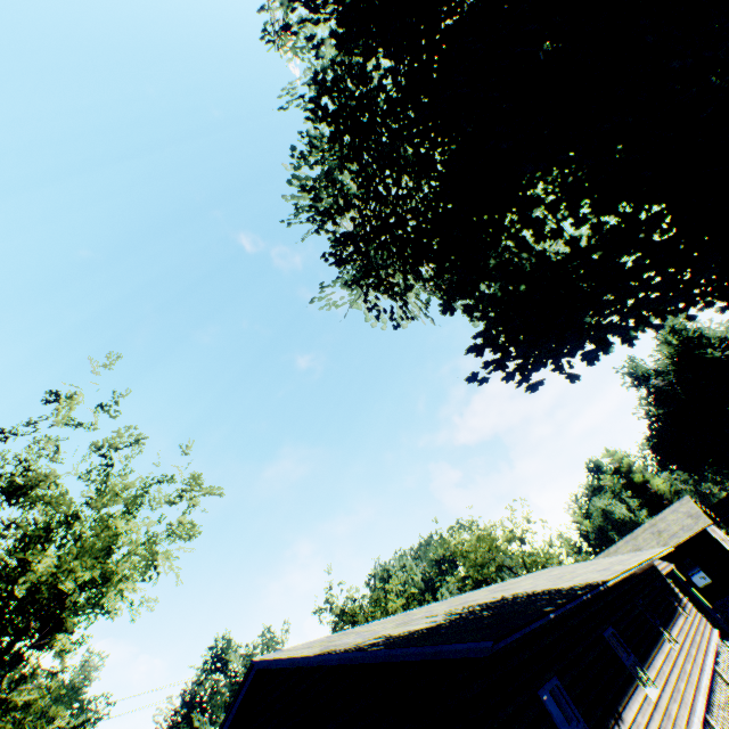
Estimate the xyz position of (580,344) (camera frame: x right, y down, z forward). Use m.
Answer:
(4.63, -0.43, 7.82)

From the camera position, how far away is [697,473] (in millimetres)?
70625

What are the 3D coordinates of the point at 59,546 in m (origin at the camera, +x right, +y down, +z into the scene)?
(-13.64, 8.13, 16.31)

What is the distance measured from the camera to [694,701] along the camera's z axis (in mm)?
10898

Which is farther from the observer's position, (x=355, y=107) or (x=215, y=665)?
(x=215, y=665)

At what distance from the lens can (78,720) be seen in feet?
167

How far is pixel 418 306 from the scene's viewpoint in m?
16.6

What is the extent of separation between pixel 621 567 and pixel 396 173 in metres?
15.7

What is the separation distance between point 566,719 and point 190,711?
80189mm

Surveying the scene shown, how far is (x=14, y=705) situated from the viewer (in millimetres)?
27219

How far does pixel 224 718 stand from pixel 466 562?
3034 inches

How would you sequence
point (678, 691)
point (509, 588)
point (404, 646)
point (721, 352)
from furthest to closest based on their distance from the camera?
point (721, 352) → point (509, 588) → point (678, 691) → point (404, 646)

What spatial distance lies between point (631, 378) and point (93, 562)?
8848 cm

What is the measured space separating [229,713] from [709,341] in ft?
263

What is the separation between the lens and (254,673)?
9.07 metres

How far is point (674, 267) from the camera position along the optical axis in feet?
28.3

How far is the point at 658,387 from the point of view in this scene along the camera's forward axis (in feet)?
224

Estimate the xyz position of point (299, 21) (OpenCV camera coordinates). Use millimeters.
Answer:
(-2020, -10592, 11242)

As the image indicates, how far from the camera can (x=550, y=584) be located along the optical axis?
39.7 ft

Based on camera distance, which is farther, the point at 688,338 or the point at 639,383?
the point at 639,383

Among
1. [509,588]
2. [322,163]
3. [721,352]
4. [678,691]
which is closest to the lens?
[678,691]

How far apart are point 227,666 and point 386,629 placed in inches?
3528
